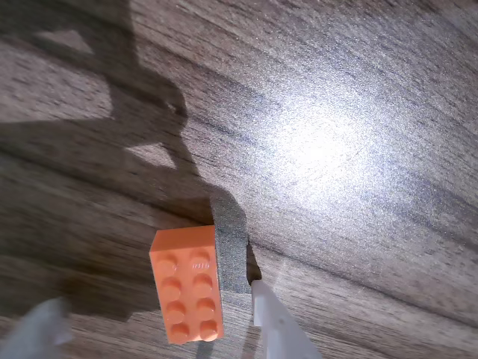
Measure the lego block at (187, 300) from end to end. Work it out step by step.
Physical span: about 3.3 cm
Opposite edges: (180, 229), (191, 340)
Apparent span = sqrt((191 - 180)^2 + (340 - 229)^2) = 112 px
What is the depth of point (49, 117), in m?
0.06
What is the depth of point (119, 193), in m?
0.07
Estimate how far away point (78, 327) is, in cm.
8.6
